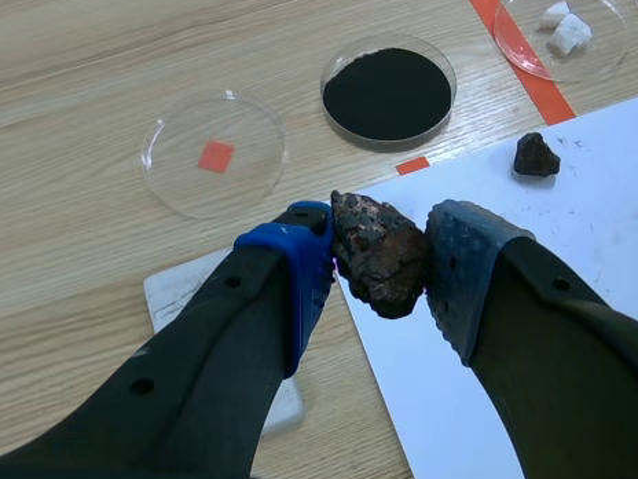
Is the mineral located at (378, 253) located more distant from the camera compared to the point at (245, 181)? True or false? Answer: False
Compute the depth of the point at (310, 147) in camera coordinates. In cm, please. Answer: The point at (310, 147) sits about 34.5 centimetres away.
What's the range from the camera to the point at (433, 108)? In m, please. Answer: Close to 0.345 metres.
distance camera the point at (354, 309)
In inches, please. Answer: The depth is 11.8 inches.
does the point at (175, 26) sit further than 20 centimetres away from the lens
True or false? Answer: True
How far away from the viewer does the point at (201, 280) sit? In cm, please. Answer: Roughly 30.0 centimetres.
